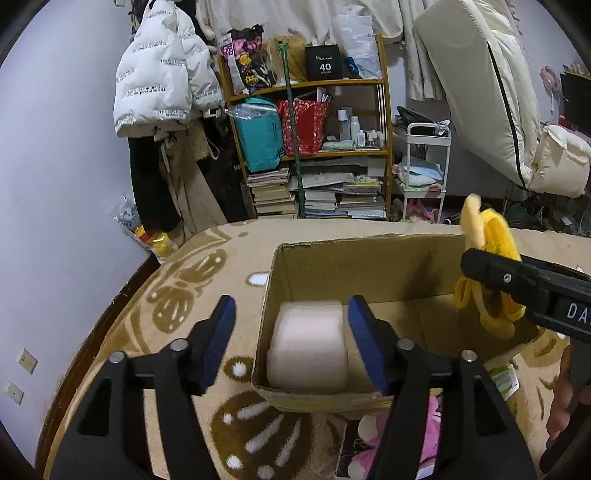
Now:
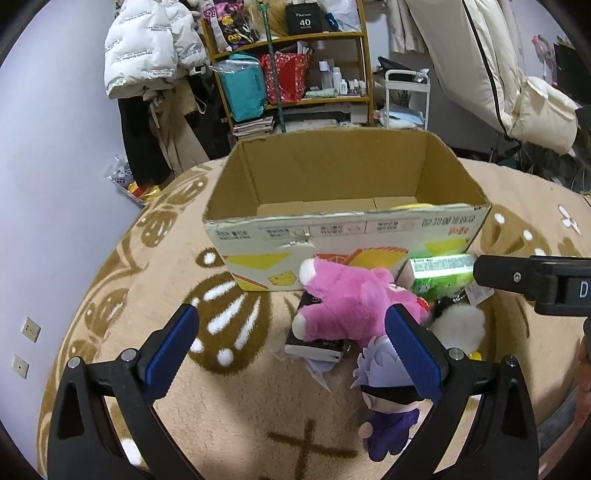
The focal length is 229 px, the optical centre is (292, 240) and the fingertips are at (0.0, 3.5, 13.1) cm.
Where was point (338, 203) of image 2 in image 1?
[377, 310]
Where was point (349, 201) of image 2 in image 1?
[388, 307]
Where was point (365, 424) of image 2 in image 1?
out of view
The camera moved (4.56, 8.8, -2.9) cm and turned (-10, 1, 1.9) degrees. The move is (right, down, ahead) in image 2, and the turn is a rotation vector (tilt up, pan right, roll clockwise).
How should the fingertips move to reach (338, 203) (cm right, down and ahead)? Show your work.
Match in image 1: (377, 310)
Lens distortion: too large to triangulate
Depth by eye ≈ 31.7 cm
Right of the camera ≈ 6.5 cm
Down from the camera ≈ -5.4 cm
From the fingertips = (right, down, depth) - fingertips = (6.5, -5.4, 31.7) - (0.0, 3.5, 13.1) = (6.5, -8.9, 18.6) cm
Between the fingers? no
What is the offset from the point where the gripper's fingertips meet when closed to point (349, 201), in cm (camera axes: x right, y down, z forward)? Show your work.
Match in image 1: (388, 307)
Lens distortion: too large to triangulate
Depth by eye ≈ 31.7 cm
Right of the camera ≈ 8.2 cm
Down from the camera ≈ -5.7 cm
From the fingertips = (right, down, depth) - fingertips = (8.2, -5.7, 31.7) - (0.0, 3.5, 13.1) = (8.2, -9.2, 18.6) cm
Between the fingers? no
